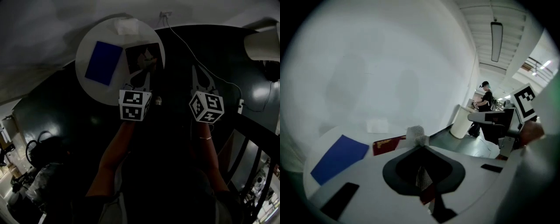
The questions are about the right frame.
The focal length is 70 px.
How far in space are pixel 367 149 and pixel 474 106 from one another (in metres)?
2.145

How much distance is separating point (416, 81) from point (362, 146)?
21.91 inches

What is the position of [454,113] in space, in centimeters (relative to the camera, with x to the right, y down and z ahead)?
(85.0, 2.4, 157.0)

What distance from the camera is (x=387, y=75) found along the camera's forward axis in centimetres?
37.6

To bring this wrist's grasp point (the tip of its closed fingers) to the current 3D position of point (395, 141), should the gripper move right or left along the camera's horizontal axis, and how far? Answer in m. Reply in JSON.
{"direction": "left", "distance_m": 0.096}

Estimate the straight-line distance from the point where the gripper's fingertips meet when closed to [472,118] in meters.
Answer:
0.153

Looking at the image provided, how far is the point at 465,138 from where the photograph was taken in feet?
5.084

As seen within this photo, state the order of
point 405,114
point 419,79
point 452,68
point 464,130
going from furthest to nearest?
1. point 464,130
2. point 452,68
3. point 405,114
4. point 419,79

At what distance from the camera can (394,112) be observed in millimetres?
530

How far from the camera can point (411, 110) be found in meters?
0.642

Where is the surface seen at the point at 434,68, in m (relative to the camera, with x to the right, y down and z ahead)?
(0.144, -0.446, 0.587)

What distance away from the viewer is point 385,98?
0.438 meters

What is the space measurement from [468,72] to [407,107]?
1.637 m

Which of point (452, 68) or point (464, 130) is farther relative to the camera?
point (464, 130)

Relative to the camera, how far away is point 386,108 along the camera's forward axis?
47.2cm

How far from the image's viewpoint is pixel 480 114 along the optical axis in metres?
0.136

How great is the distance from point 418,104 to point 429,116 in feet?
0.915

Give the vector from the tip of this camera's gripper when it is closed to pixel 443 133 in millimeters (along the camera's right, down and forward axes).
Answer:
(560, 457, 1399)

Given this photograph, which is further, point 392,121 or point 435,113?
point 435,113

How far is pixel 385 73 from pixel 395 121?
39.1 centimetres

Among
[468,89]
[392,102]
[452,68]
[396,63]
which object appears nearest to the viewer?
[396,63]

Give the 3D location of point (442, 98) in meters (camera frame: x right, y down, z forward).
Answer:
(0.320, -0.202, 0.917)

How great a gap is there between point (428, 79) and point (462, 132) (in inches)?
57.99

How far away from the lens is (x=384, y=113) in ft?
1.551

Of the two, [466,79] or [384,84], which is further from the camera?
[466,79]

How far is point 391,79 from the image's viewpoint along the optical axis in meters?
0.403

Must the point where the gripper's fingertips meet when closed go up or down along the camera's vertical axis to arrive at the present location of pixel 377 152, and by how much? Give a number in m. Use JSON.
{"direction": "down", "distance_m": 0.067}
